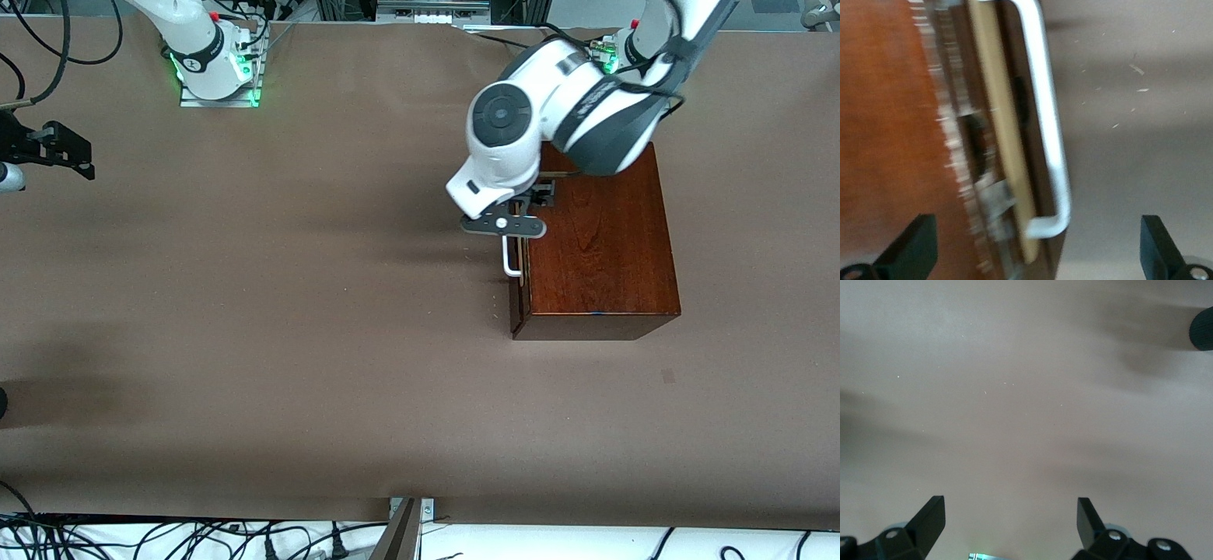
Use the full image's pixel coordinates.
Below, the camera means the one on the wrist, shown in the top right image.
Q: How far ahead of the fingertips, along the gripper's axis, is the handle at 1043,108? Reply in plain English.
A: 4.6 cm or so.
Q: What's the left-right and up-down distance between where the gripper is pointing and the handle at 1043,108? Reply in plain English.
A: Shift it 0.1 cm to the right and 5.2 cm up.
